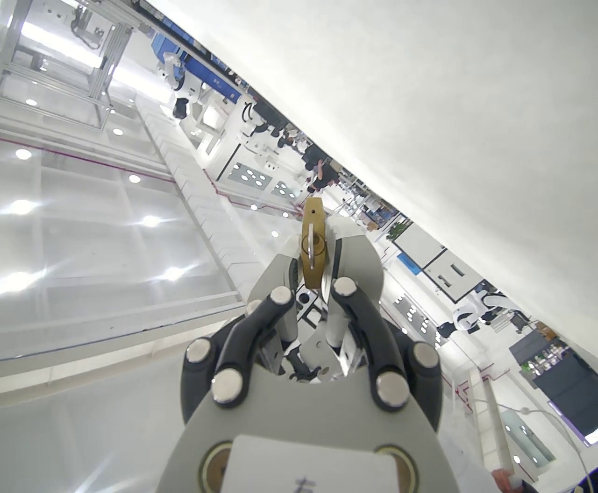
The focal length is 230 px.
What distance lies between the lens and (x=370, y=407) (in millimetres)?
56

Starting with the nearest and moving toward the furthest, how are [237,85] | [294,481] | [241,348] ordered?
[294,481] → [241,348] → [237,85]

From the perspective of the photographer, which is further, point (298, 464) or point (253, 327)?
point (253, 327)

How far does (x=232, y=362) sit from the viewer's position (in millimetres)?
67

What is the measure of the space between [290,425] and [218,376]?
0.076 ft

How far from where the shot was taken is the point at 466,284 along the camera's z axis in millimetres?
1624

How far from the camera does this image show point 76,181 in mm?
3257

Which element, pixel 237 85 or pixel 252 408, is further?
pixel 237 85

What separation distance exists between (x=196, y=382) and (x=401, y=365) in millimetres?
62

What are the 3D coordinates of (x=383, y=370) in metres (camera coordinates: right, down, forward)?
(0.024, 0.038, 0.063)

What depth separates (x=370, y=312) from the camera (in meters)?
0.078

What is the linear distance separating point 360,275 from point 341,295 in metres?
0.018

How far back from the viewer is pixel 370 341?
0.070 metres

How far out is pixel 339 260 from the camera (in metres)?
0.099

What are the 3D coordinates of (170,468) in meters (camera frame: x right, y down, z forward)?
(-0.029, 0.053, 0.046)

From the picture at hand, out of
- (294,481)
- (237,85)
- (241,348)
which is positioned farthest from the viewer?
(237,85)

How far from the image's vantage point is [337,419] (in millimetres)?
54

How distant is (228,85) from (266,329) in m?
2.800

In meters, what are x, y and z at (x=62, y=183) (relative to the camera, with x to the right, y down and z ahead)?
(-3.564, -0.808, 3.114)

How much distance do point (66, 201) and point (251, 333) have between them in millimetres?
4712

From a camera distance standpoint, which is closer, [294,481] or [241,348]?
[294,481]

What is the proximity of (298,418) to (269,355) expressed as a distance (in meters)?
0.030

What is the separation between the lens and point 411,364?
0.221 feet
